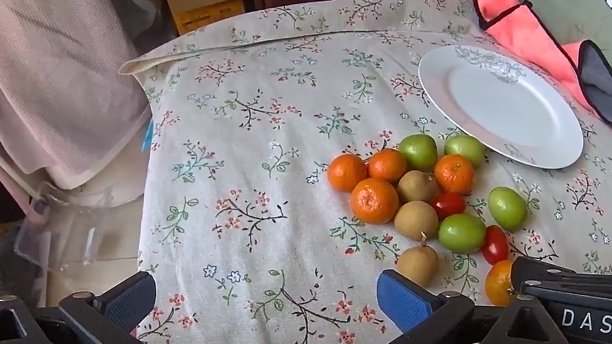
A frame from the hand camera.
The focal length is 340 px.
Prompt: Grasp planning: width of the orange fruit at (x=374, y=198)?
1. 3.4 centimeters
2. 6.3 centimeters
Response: 1

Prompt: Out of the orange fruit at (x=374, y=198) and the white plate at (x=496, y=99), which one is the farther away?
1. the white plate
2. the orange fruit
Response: 1

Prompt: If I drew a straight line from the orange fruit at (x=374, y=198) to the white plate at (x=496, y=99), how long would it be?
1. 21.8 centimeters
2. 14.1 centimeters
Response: 1

